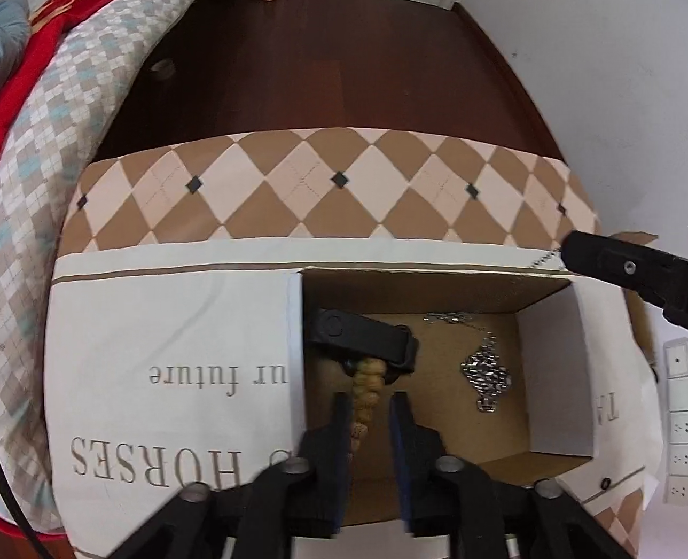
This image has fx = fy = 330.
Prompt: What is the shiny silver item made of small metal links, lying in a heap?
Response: Chain

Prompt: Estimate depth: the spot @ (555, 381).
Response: Looks like 0.186 m.

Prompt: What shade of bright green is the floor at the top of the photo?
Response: The floor isn't green; it is a dark reddish brown.

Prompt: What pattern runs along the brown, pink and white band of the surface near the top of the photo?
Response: Diamond (argyle) pattern

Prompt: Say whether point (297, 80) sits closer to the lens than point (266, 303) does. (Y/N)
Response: N.

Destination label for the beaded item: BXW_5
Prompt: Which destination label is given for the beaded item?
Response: The beaded item's destination label is BXW_5.

